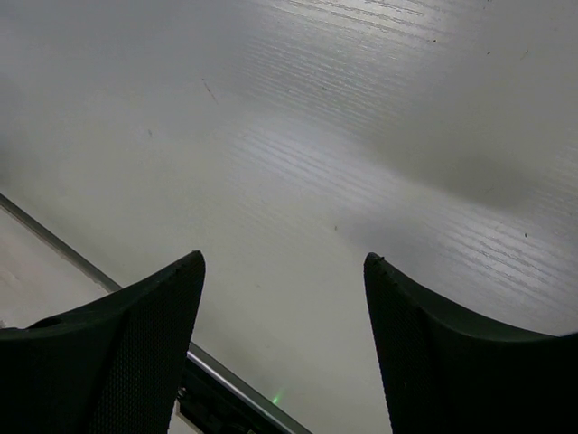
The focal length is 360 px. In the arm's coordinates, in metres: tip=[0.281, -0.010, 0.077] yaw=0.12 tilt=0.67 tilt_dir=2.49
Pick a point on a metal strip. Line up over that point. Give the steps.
Metal strip: pixel (227, 381)
Going straight down, the gripper lands at: (345, 206)
Gap right in the image ≈ -0.107 m
Gap up in the image ≈ -0.200 m
Image right, in the arm's axes = (cos(yaw), sin(yaw)) = (cos(0.12), sin(0.12)) = (0.993, 0.120)
Image up, in the arm's axes = (-sin(yaw), cos(yaw)) = (-0.120, 0.993)
Move = gap right × image right + gap up × image up = -0.107 × (0.993, 0.120) + (-0.200) × (-0.120, 0.993) = (-0.082, -0.211) m
Goal = tip + move = (0.281, -0.010) + (-0.082, -0.211) = (0.199, -0.221) m
Distance to move = √((-0.082)² + (-0.211)²) = 0.226 m
Already lined up (within 0.02 m)? 0.226 ≥ 0.02, so no
